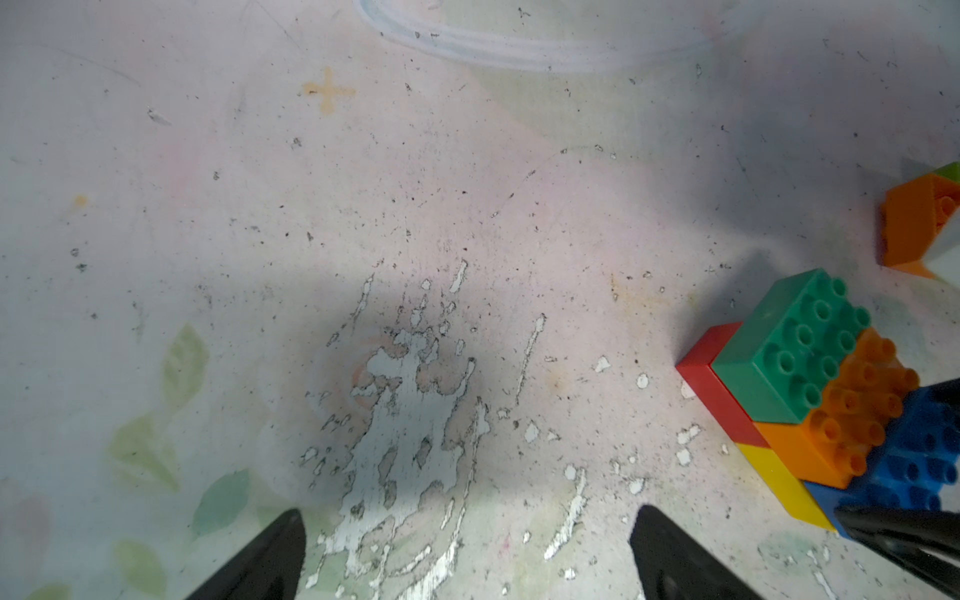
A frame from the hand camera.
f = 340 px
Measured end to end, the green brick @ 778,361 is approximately 7 centimetres.
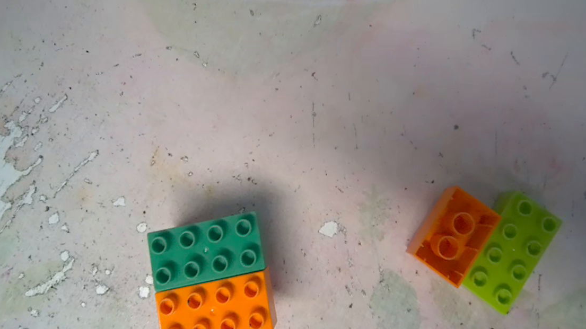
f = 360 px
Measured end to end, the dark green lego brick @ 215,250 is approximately 6 centimetres.
